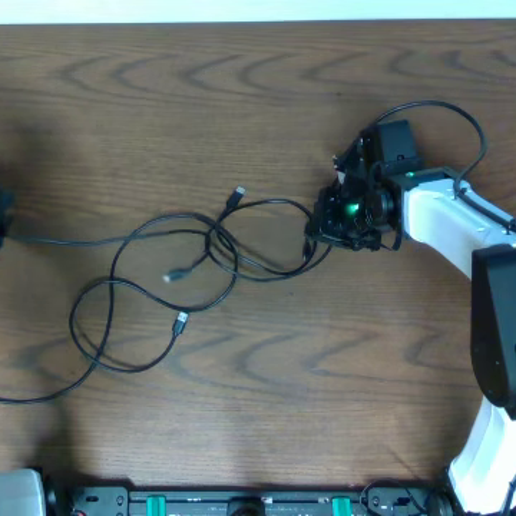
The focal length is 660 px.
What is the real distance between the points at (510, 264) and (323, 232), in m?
0.36
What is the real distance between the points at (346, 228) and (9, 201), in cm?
42.2
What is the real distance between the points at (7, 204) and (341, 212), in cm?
41.8
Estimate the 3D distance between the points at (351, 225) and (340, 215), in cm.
2.3
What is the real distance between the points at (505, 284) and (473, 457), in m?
0.23
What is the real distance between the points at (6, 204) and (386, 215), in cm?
41.6
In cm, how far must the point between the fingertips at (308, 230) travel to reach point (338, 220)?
10.7
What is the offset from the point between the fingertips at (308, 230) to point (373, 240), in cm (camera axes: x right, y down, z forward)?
7.4, 1.7, -7.6
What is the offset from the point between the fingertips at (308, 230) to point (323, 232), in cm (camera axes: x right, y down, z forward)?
-0.1, 0.8, -10.8
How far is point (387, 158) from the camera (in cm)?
76.0
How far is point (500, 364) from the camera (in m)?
0.50
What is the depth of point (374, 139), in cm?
78.3
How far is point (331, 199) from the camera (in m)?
0.86
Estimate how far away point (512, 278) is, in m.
0.49
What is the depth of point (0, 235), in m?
0.73
